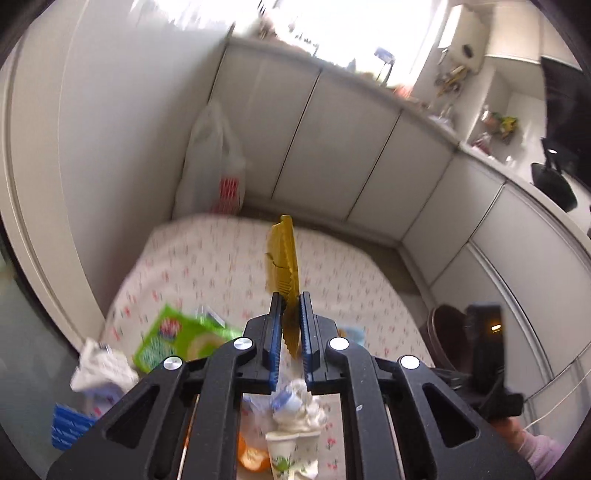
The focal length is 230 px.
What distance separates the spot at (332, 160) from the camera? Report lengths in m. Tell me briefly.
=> The depth of the spot at (332, 160) is 0.967 m.
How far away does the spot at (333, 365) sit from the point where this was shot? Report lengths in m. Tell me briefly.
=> The scene depth at the spot at (333, 365) is 0.068 m.
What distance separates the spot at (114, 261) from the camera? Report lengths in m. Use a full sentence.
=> The spot at (114, 261) appears at a camera distance of 0.440 m.
